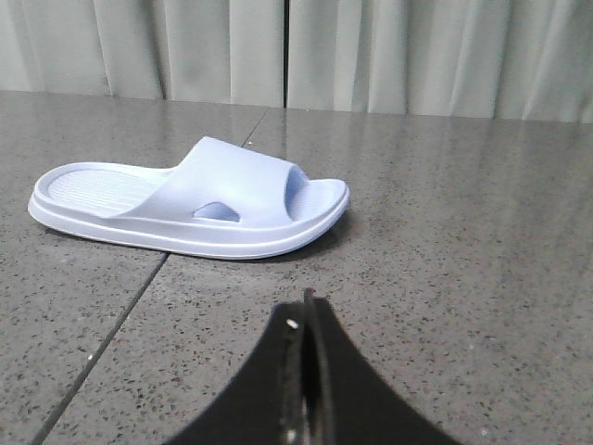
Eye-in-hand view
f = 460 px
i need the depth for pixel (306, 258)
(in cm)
31.5 cm

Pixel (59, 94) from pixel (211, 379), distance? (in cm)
70.6 cm

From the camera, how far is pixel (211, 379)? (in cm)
21.3 cm

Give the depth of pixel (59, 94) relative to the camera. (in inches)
30.0 in

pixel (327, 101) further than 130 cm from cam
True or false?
false

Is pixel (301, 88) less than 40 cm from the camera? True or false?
false

